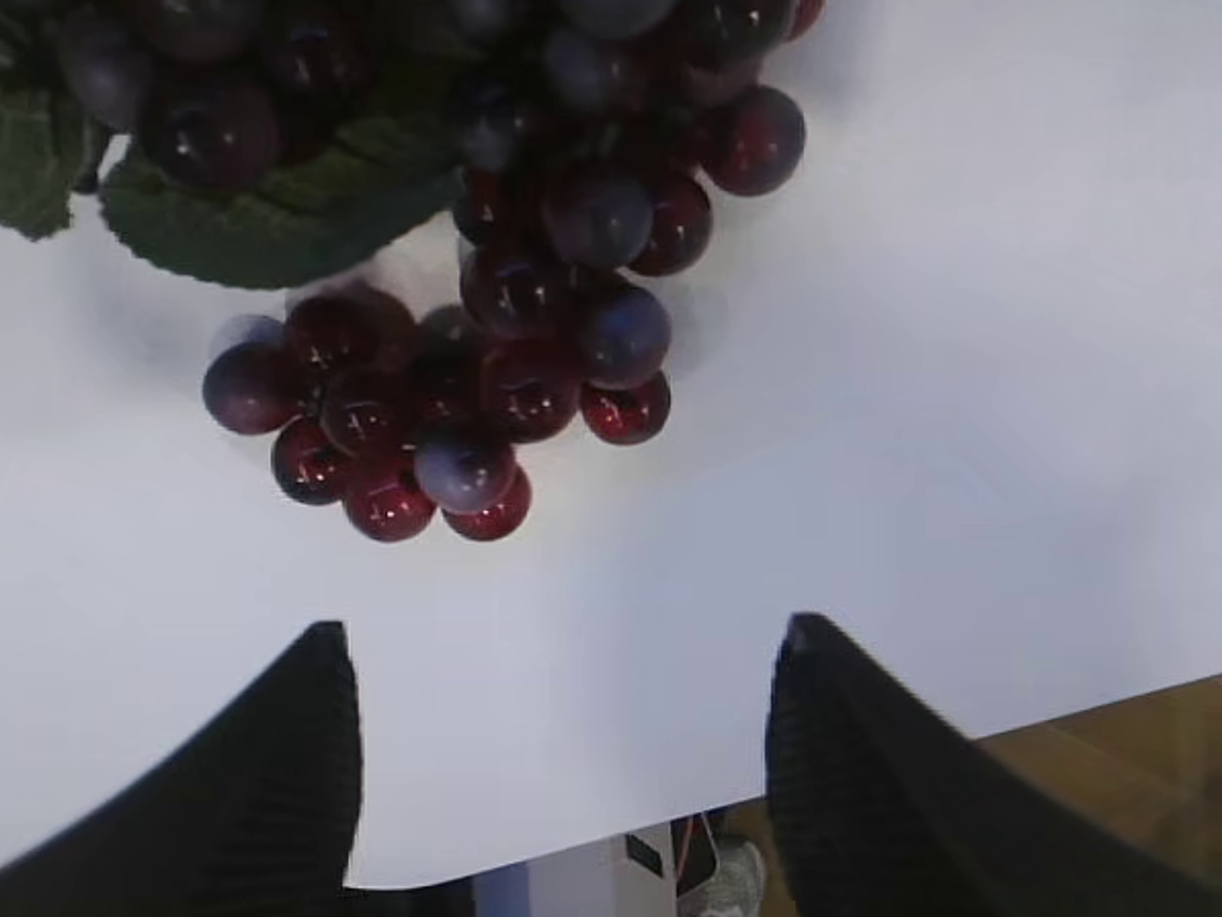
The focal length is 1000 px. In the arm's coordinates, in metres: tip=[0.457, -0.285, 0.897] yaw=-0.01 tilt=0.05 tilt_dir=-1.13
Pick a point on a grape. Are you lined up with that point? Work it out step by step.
Grape: at (193, 21)
Where the gripper would land: (545, 412)
Gap right in the picture: about -0.047 m
Gap up in the picture: about 0.065 m
Picture right, in the arm's axes = (cos(yaw), sin(yaw)) = (cos(-0.01), sin(-0.01)) = (1.000, -0.010)
Picture up, in the arm's axes = (-sin(yaw), cos(yaw)) = (0.010, 1.000)
Move = gap right * picture right + gap up * picture up = -0.047 * (1.000, -0.010) + 0.065 * (0.010, 1.000) = (-0.046, 0.065) m
Goal = tip + move = (0.457, -0.285) + (-0.046, 0.065) = (0.411, -0.220) m
Distance to move = sqrt((-0.046)^2 + 0.065^2) = 0.080 m
Lined up (within 0.02 m)? 0.080 >= 0.02, so no
